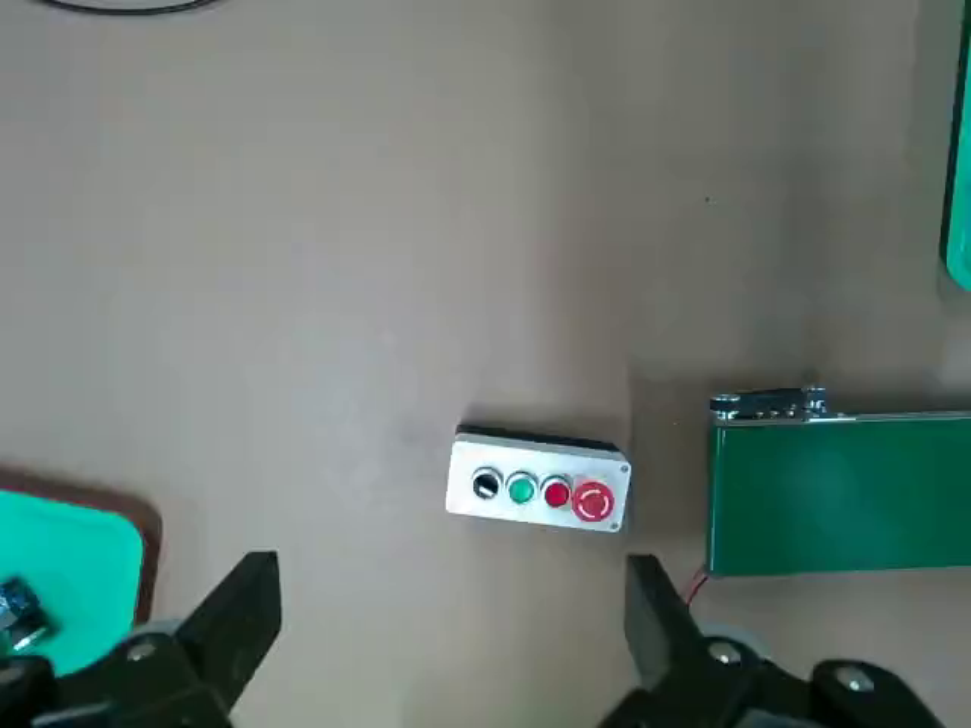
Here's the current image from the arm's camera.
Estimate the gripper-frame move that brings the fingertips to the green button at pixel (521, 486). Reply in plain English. The hand-frame displacement from the fingertips to the green button at pixel (521, 486) is 1.3 inches to the right, 4.1 inches down and 15.0 inches forward.
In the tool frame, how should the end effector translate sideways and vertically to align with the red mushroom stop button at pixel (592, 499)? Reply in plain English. Aligning the claw with the red mushroom stop button at pixel (592, 499) in gripper coordinates takes 3.8 inches to the right and 4.5 inches down.
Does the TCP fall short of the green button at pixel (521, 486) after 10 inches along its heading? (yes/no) Yes
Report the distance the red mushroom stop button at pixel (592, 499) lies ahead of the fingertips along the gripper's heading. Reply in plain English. Something like 14.7 inches.
